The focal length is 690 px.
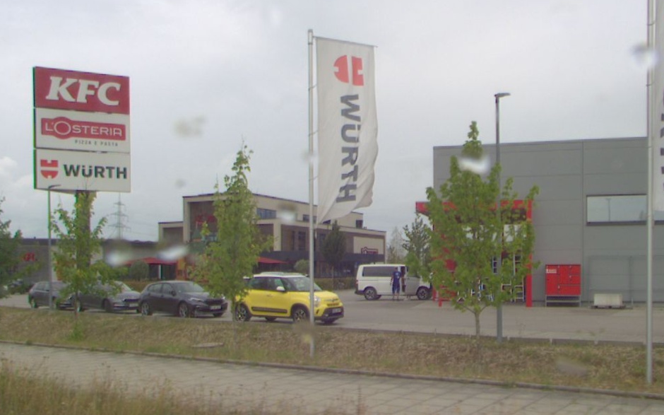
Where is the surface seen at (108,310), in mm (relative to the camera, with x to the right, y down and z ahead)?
(-9946, 4427, 31102)

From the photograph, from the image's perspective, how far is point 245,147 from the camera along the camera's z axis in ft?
58.1

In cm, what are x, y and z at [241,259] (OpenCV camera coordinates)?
(-227, 126, 1757)

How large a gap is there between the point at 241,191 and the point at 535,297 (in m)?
16.1

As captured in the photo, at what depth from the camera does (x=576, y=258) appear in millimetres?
28432

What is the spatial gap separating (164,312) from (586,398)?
75.5ft

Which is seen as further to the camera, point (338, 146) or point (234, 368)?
point (338, 146)

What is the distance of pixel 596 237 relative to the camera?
28261mm

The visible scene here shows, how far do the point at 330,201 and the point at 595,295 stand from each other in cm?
1611

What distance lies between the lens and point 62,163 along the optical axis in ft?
210

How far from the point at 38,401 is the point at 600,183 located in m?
25.4

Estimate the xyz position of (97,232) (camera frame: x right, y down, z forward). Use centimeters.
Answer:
(-788, 86, 2369)

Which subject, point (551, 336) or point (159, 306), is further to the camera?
point (159, 306)

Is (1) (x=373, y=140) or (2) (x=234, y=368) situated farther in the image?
(1) (x=373, y=140)

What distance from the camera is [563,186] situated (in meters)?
28.8

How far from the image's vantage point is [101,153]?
65.4 m

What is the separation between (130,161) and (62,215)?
45.5 m

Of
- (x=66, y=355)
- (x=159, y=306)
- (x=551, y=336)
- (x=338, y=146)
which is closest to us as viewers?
(x=66, y=355)

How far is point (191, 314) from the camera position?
26.1 meters

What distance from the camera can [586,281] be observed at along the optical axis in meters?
28.2

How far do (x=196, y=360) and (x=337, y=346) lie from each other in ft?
27.5

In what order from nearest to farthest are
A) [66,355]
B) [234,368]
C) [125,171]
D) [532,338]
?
[234,368] → [66,355] → [532,338] → [125,171]

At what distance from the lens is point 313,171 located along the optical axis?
49.9 feet
